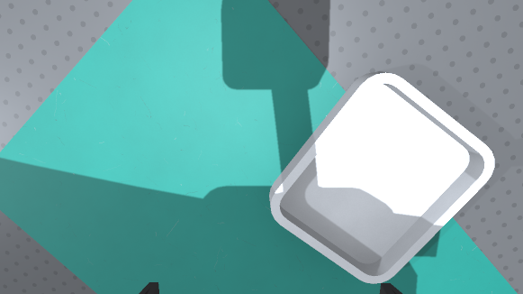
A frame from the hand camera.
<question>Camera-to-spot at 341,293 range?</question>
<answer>29 centimeters</answer>
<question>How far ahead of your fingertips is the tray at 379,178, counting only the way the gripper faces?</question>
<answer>11 centimeters</answer>
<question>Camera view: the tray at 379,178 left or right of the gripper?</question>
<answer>right</answer>
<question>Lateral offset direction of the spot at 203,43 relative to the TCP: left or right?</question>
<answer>left</answer>
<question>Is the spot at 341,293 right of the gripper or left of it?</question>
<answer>right</answer>
